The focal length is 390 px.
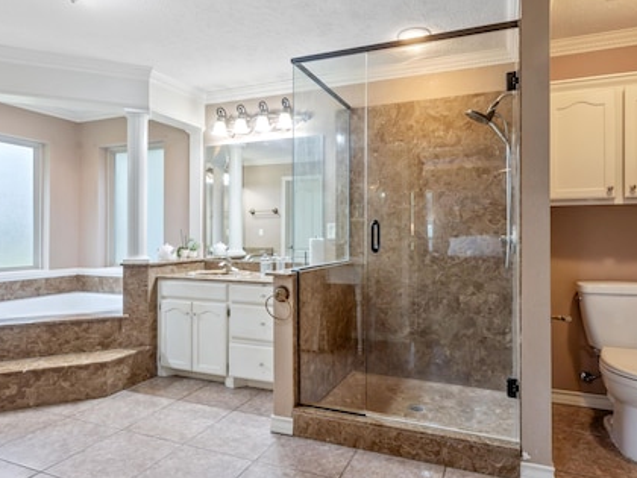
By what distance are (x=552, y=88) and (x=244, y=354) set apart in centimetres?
274

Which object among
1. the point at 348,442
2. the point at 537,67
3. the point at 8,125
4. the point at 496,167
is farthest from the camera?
the point at 8,125

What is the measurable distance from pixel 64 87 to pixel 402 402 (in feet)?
11.0

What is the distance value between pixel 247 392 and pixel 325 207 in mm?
1491

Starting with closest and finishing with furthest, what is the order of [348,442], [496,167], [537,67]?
[537,67]
[348,442]
[496,167]

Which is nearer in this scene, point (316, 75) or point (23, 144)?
point (316, 75)

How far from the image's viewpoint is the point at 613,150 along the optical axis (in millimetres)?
2225

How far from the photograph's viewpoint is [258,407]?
8.82ft

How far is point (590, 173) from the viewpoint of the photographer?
2271mm

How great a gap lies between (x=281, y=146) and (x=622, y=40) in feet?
8.39

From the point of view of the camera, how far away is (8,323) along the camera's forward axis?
2933mm

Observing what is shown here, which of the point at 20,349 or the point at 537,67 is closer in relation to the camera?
the point at 537,67

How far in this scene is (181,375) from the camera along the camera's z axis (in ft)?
10.8

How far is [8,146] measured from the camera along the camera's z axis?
12.9ft

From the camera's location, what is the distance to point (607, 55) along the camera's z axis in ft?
7.98

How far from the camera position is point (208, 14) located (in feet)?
7.95

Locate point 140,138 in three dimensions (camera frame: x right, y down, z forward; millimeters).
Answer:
(-1443, -820, 3308)

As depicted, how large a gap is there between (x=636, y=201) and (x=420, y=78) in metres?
1.62

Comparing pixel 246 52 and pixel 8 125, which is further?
pixel 8 125

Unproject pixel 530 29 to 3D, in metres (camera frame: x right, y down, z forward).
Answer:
(1.00, -0.98, 1.78)

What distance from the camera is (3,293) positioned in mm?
3643

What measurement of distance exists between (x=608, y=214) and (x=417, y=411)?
5.78ft

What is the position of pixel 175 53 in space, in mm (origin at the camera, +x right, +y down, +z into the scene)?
(-1043, -1363, 2960)
